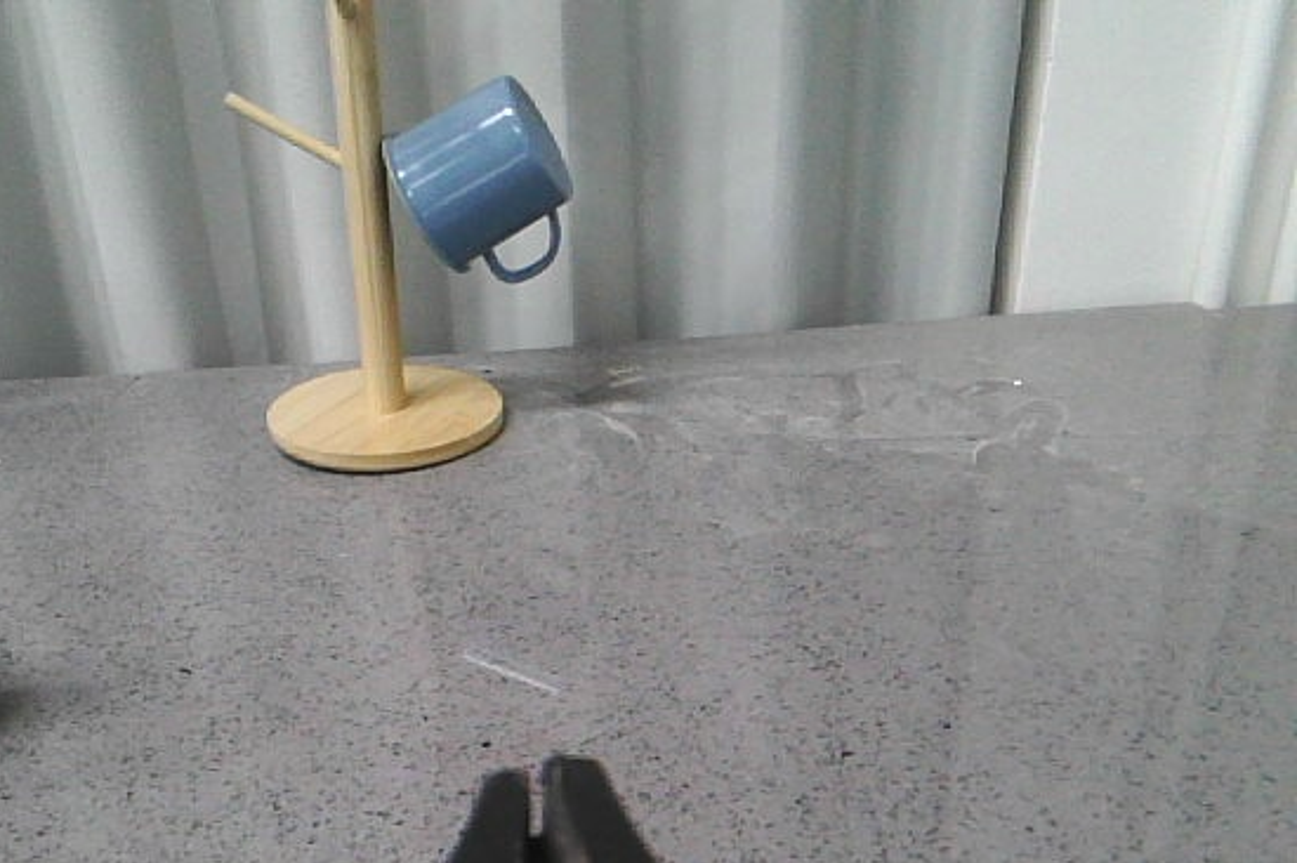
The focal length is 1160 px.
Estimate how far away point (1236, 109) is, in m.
0.69
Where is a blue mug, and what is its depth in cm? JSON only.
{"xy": [482, 170], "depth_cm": 53.8}
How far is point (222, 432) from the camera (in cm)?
64.9
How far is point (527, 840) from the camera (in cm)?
9.6
